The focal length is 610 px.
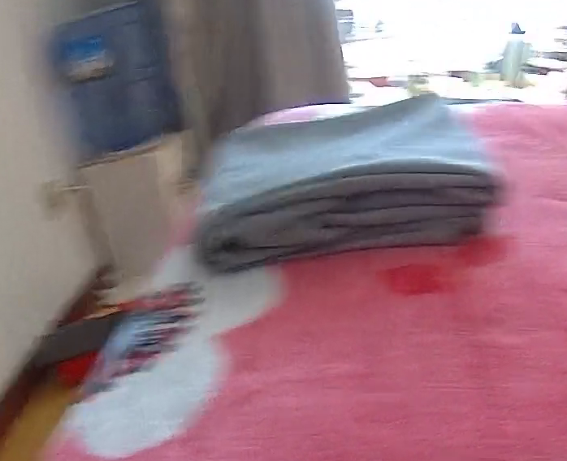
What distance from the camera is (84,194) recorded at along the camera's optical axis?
1606mm

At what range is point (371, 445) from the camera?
0.885 feet

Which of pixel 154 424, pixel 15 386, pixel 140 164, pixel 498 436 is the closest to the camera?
pixel 498 436

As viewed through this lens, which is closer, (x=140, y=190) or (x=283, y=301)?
(x=283, y=301)

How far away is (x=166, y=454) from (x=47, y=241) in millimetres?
1268

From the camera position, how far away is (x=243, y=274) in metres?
0.457

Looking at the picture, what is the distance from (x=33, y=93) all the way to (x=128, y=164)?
320 mm

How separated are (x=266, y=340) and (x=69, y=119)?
140.0 cm

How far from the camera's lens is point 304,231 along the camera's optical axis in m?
0.456

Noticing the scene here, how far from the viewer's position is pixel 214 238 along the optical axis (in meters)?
0.458

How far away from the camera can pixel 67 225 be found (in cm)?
153.9

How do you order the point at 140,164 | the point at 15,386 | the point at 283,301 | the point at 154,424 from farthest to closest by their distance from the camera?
1. the point at 140,164
2. the point at 15,386
3. the point at 283,301
4. the point at 154,424

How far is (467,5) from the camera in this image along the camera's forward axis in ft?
7.735

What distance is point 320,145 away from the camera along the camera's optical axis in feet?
1.866

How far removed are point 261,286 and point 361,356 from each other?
0.389ft

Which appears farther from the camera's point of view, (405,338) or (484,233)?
(484,233)

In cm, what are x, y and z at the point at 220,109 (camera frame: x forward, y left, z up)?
(177.2, 18.4, 36.1)

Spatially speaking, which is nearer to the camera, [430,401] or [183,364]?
[430,401]

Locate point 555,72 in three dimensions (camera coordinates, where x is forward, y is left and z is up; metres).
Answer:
(2.182, -1.038, 0.666)

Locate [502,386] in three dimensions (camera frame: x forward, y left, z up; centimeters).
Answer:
(28.9, -11.2, -7.6)

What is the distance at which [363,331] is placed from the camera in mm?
357

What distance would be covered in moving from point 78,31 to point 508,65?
1.642m

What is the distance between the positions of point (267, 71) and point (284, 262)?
1307 millimetres
